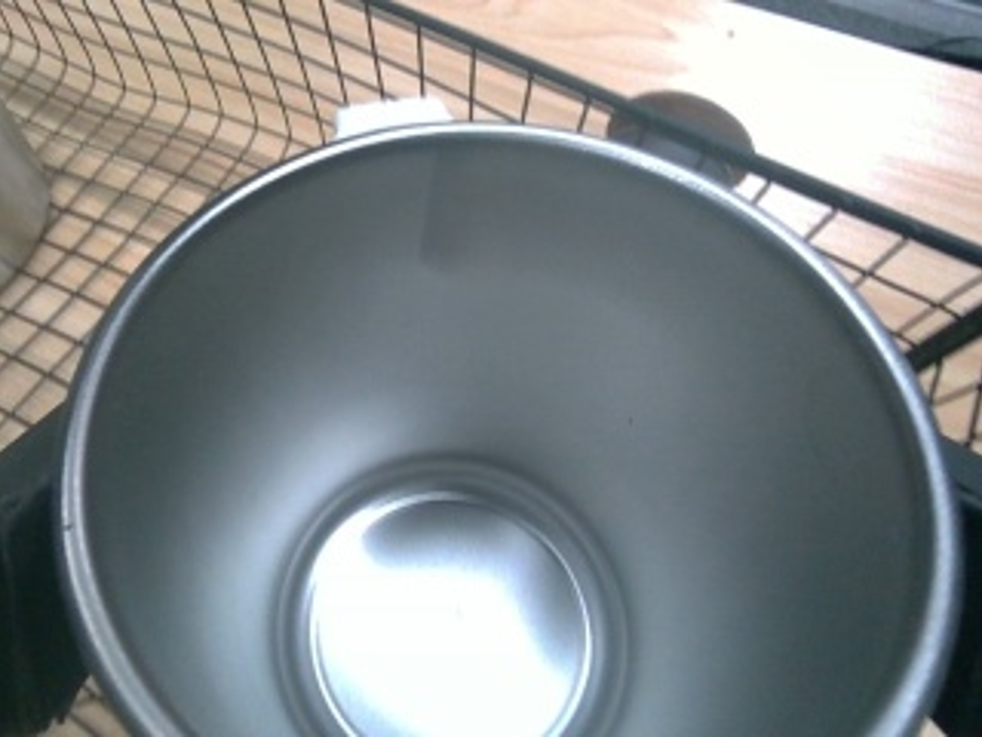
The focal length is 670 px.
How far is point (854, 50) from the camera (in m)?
0.252
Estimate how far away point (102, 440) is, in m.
0.068
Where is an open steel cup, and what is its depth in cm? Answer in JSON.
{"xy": [507, 446], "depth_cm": 11.5}
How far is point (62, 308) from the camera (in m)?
0.197
